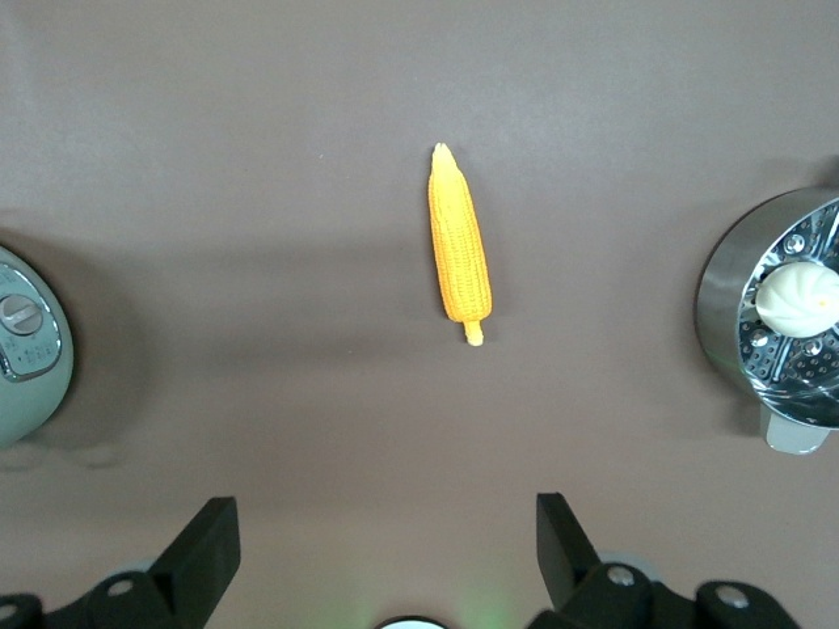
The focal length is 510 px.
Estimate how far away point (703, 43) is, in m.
0.481
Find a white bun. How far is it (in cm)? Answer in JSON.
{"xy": [797, 298], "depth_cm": 51.3}
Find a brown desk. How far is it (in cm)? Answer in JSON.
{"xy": [264, 146], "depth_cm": 51.7}
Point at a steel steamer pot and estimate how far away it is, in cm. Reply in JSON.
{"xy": [730, 287], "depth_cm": 48.8}
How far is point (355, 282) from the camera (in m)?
0.551
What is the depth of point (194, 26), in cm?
49.0
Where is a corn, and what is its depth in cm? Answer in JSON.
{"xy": [459, 249], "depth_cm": 49.3}
